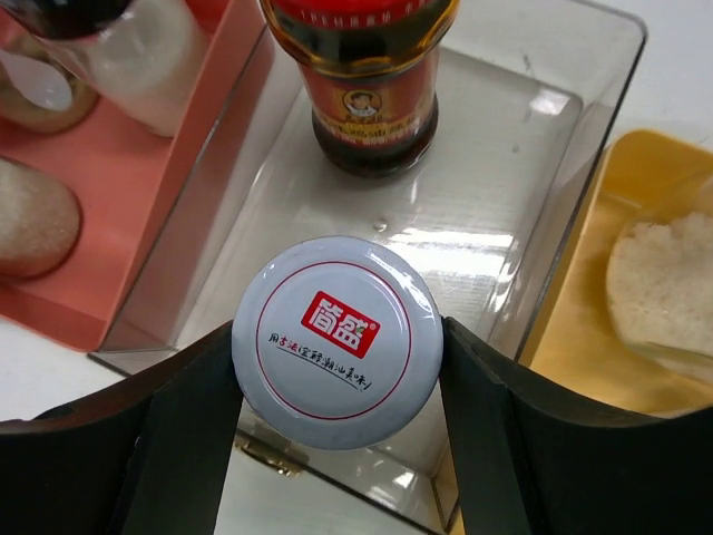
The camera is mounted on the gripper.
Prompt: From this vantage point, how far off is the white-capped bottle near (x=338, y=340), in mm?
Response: The camera is 124 millimeters from the white-capped bottle near (x=338, y=340).

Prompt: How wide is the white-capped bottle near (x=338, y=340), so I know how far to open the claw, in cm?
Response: Best guess: 6.0 centimeters.

